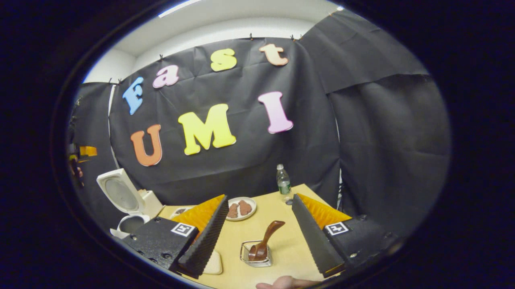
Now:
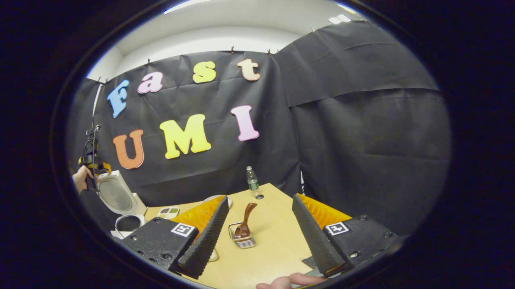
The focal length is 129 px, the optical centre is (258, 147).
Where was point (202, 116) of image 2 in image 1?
[225, 106]
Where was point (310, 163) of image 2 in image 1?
[351, 160]
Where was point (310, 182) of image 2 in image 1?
[350, 182]
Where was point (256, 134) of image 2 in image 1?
[290, 124]
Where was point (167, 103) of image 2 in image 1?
[185, 95]
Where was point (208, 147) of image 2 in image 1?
[233, 140]
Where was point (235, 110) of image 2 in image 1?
[263, 98]
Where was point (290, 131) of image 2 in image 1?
[328, 122]
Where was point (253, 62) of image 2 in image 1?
[277, 47]
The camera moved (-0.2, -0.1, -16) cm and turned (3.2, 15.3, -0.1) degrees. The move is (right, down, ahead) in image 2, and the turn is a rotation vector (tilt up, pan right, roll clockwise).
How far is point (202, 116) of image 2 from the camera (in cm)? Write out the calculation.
Same point in image 1: (225, 106)
Lens distortion: too large to triangulate
Depth by eye ~ 90.7 cm
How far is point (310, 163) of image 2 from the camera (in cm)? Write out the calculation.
Same point in image 1: (351, 160)
Lens distortion: too large to triangulate
Depth by eye ~ 106.7 cm
